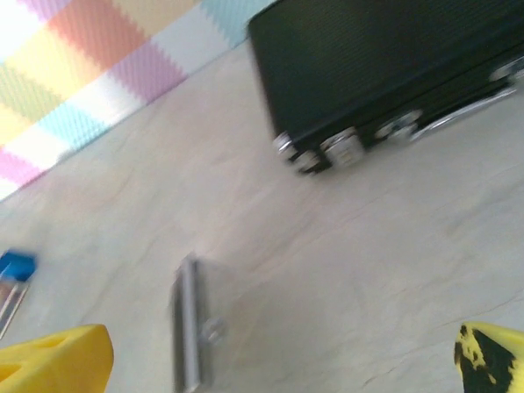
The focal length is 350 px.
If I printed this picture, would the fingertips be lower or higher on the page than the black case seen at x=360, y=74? lower
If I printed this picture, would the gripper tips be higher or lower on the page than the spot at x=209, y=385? higher
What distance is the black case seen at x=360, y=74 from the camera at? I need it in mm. 286
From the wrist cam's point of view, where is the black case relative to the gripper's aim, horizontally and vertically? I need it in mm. 67 to the right; 49 up
